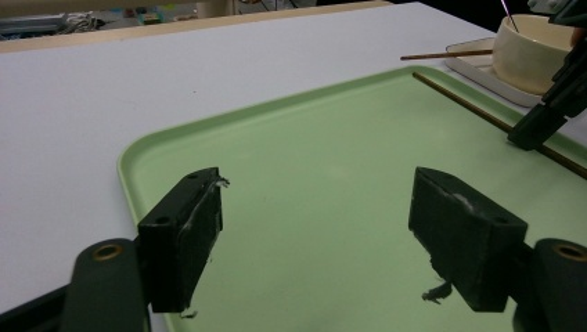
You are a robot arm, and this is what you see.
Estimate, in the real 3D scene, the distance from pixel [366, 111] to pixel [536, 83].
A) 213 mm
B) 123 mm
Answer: A
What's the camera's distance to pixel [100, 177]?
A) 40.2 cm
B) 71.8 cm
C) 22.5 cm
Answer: C
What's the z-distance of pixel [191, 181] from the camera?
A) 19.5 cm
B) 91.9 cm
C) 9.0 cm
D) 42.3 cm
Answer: C
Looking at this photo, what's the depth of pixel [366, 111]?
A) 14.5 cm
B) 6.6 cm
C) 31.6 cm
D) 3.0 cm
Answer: C
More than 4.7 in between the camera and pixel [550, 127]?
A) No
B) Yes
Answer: B
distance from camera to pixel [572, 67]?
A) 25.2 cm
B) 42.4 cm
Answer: A
